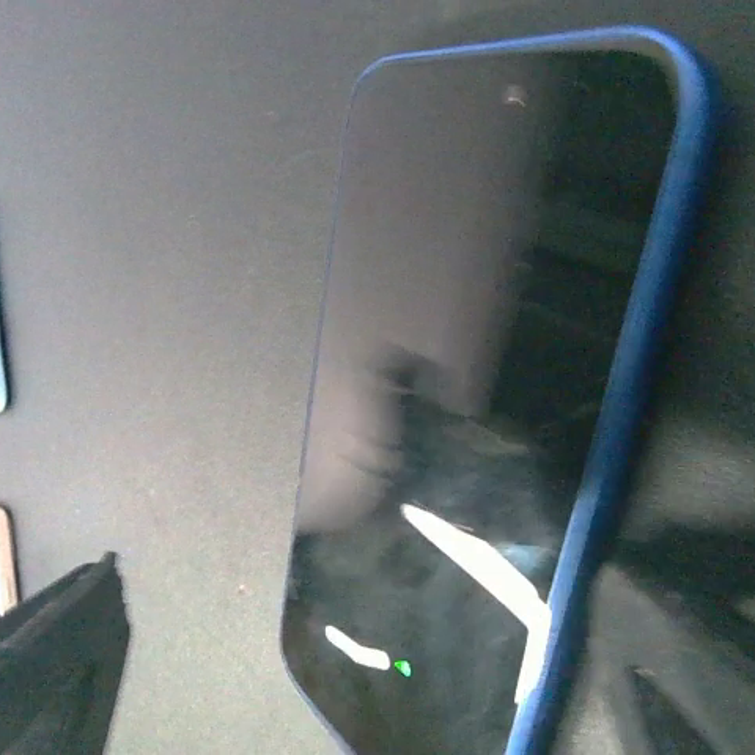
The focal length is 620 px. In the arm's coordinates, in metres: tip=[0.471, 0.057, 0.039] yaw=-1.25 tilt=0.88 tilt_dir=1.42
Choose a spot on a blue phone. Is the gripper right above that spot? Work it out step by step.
Blue phone: pixel (519, 184)
Where the gripper would land: (454, 555)
Gap right in the picture ~ 0.013 m
Gap up in the picture ~ 0.063 m
Picture right, in the arm's axes = (cos(yaw), sin(yaw)) = (cos(-1.25), sin(-1.25)) = (0.315, -0.949)
Picture up, in the arm's axes = (-sin(yaw), cos(yaw)) = (0.949, 0.315)
Move = gap right * picture right + gap up * picture up = 0.013 * (0.315, -0.949) + 0.063 * (0.949, 0.315) = (0.064, 0.008) m
Target = tip + move = (0.471, 0.057) + (0.064, 0.008) = (0.535, 0.065) m
Length of the move = sqrt(0.064**2 + 0.008**2) = 0.064 m
Lined up (within 0.02 m)? 0.064 >= 0.02, so no
